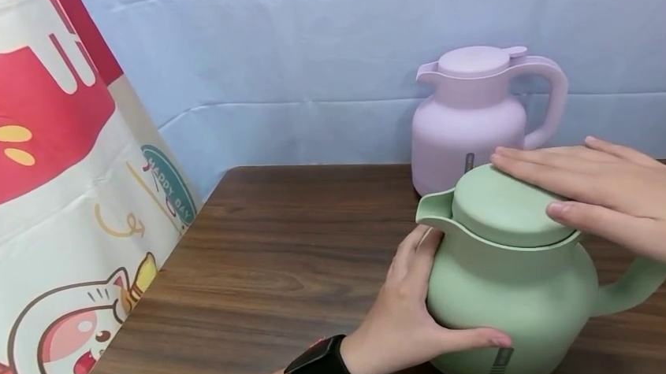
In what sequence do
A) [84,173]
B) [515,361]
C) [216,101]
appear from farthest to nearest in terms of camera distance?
[216,101], [84,173], [515,361]

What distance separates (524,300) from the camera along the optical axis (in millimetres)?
296

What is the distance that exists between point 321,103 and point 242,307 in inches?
16.35

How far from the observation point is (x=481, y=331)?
28.9 cm

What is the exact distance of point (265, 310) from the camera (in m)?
0.533

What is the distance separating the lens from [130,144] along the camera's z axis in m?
0.606

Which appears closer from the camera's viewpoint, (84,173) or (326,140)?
(84,173)

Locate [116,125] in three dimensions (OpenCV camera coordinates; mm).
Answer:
(-328, -103, 571)

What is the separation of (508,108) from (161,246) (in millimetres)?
608

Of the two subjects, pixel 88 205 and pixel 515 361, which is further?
pixel 88 205

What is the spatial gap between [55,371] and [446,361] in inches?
20.14

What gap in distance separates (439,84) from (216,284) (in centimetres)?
46.9

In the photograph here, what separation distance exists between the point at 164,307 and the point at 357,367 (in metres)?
0.391

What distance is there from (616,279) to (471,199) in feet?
0.597

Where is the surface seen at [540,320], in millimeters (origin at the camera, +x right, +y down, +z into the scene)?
(164, 118, 294)

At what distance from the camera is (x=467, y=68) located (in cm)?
50.3

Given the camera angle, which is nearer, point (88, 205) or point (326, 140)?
point (88, 205)

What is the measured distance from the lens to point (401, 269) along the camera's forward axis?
34.6 cm

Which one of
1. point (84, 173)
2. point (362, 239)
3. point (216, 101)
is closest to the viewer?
point (84, 173)

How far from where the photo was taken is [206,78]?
0.704 metres

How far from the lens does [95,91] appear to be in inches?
20.94

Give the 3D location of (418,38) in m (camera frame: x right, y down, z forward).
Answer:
(0.126, -0.242, 0.572)

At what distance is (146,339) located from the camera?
528 mm
